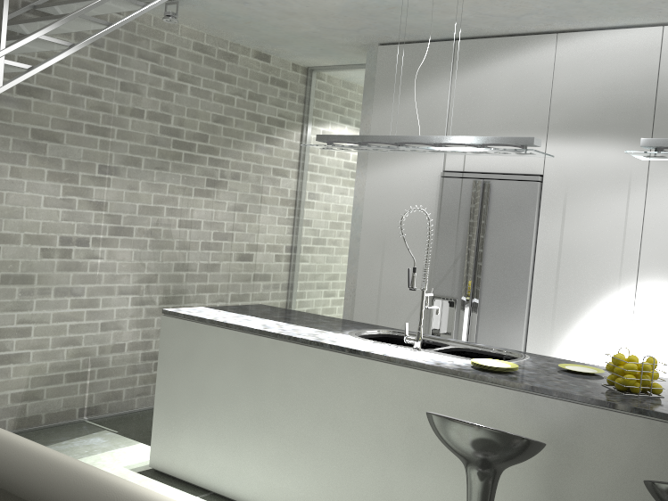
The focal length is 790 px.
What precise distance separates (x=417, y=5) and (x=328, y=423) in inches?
106

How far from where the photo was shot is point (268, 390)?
13.9ft

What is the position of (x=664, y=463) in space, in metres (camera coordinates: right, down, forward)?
(1.27, 0.82, 3.06)

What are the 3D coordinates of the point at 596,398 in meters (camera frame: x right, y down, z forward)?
(1.06, 0.60, 3.23)

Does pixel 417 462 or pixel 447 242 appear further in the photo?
pixel 447 242

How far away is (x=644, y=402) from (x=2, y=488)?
8.07 ft

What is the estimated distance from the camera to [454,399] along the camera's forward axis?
3583 millimetres

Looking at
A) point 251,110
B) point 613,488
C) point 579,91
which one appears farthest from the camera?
point 251,110

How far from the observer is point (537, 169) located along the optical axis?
17.6 ft

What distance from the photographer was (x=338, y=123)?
7.14 meters

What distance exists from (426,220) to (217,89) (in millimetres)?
2057

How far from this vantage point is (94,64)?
547 cm

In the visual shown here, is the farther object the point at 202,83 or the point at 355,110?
the point at 355,110

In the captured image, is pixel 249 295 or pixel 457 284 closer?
pixel 457 284

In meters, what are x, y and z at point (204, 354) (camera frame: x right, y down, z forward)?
(-0.74, 0.59, 4.51)

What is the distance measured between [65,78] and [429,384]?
3296 mm

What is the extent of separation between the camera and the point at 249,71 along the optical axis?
6.73 metres

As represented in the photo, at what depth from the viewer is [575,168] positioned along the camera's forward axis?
5206mm

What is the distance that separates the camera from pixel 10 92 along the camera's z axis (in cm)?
498

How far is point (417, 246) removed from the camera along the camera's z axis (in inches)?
232

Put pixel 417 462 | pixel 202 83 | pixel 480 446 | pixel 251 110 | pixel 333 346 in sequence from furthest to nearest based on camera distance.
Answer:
1. pixel 251 110
2. pixel 202 83
3. pixel 333 346
4. pixel 417 462
5. pixel 480 446

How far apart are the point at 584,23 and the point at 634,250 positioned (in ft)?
4.87

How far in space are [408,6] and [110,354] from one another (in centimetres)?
324
